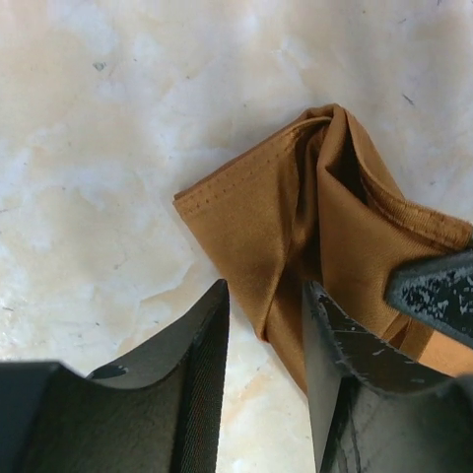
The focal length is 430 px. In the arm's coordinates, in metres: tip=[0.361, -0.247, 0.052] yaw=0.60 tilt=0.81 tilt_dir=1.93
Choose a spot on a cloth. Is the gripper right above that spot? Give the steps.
Cloth: pixel (301, 216)
Where the gripper would land: (251, 278)
Gap right in the image ≈ 0.019 m
Gap up in the image ≈ 0.026 m
Image right, in the arm's axes = (cos(yaw), sin(yaw)) = (cos(0.60), sin(0.60)) = (0.825, 0.565)
Image up, in the arm's axes = (-sin(yaw), cos(yaw)) = (-0.565, 0.825)
Move = gap right × image right + gap up × image up = 0.019 × (0.825, 0.565) + 0.026 × (-0.565, 0.825) = (0.001, 0.032) m
Goal = tip + move = (0.361, -0.247) + (0.001, 0.032) = (0.362, -0.215) m
Distance to move = √(0.001² + 0.032²) = 0.032 m
Lined up (within 0.02 m)? 0.032 ≥ 0.02, so no
